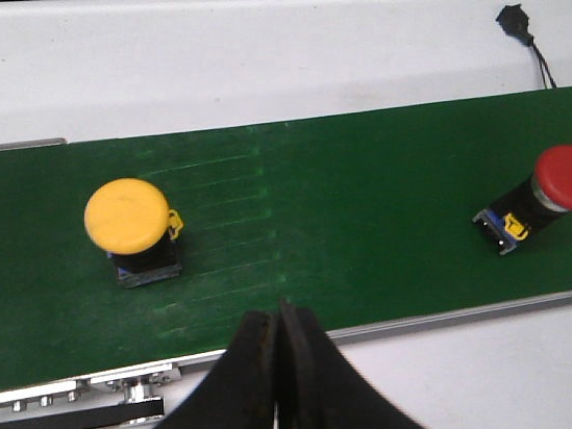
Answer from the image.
Question: The yellow button at (126,213) — how wide is it in reality (m)?
Answer: 0.037

Question: Which is the closer of the two, the green conveyor belt at (340,213) or the red button at (571,176)?
Answer: red button

